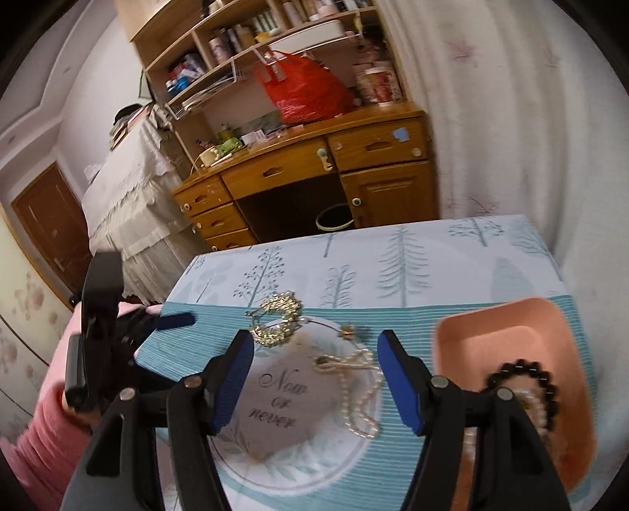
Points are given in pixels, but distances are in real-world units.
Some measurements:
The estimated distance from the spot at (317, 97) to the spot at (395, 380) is 0.990 meters.
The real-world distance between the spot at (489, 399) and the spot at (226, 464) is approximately 0.248 meters.
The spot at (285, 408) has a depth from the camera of 0.211 meters.
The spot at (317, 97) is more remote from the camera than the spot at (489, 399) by 0.704 meters.
